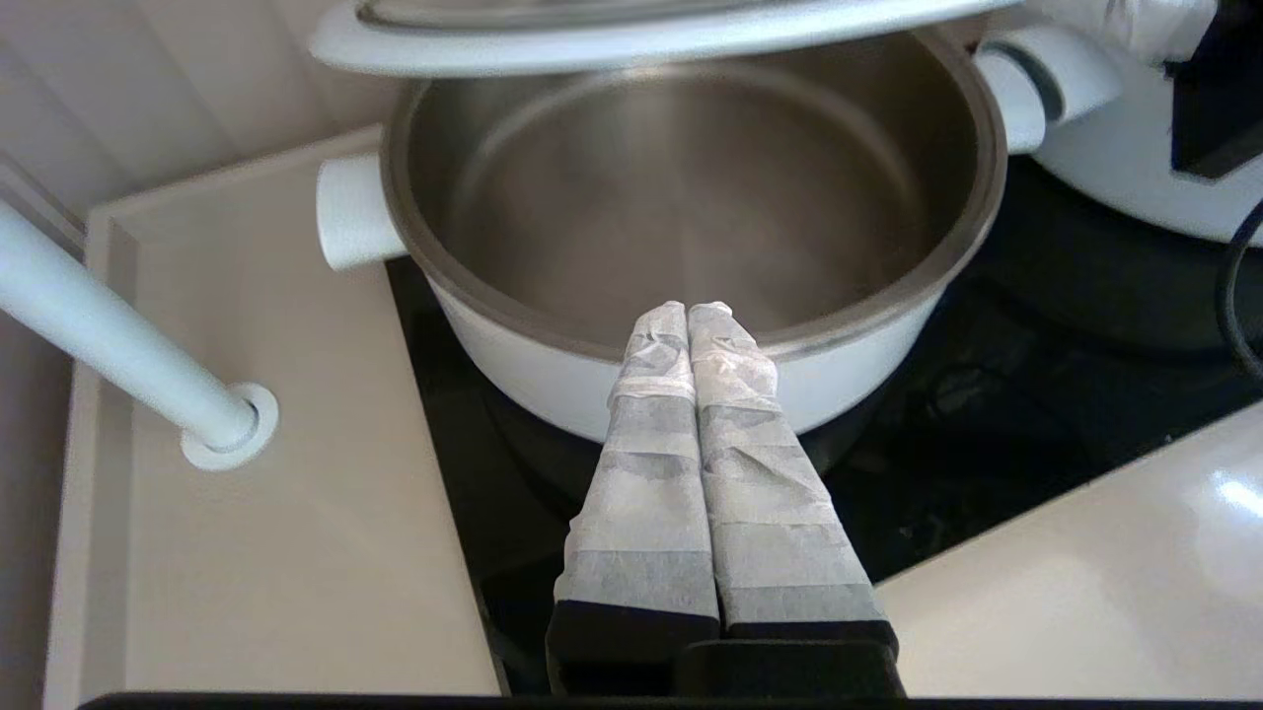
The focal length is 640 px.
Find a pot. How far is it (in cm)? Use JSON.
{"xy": [774, 183], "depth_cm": 44.4}
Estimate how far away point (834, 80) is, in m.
0.439
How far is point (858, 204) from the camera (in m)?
0.418
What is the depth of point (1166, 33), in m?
0.239
